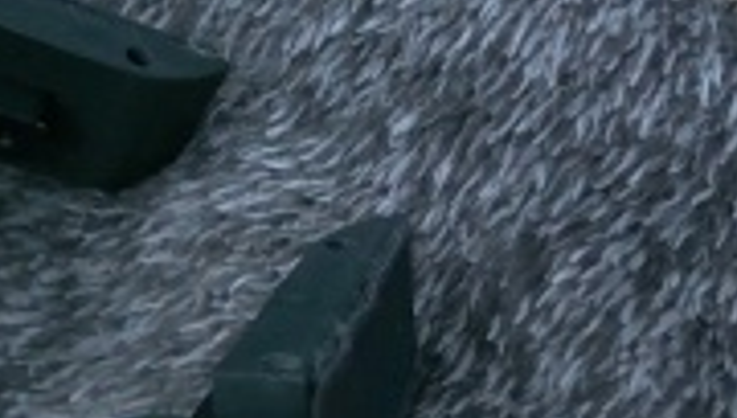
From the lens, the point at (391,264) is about 0.085 metres away.
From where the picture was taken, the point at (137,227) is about 0.131 metres away.
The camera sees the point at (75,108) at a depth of 0.123 metres.
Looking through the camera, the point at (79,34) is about 0.120 metres away.
